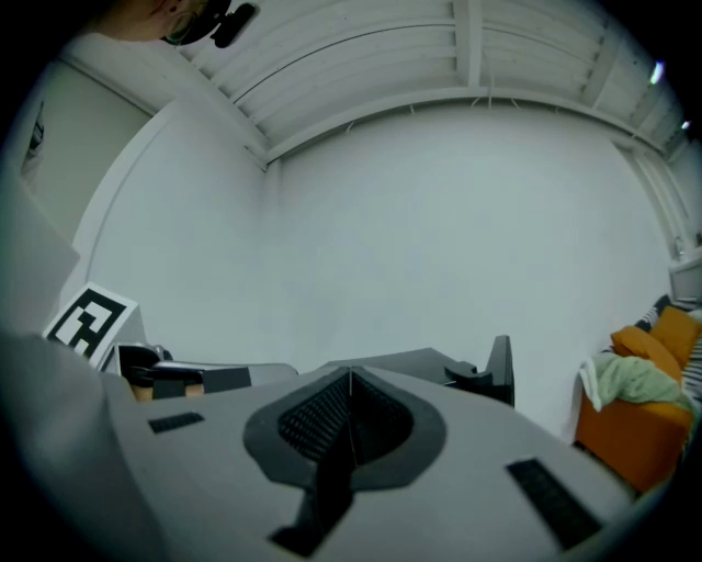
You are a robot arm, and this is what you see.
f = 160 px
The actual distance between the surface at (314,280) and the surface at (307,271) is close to 3 inches.
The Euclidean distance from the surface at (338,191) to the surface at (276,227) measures 20 inches.
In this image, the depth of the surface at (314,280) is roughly 38 inches.
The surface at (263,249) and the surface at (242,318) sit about 20 inches from each other.
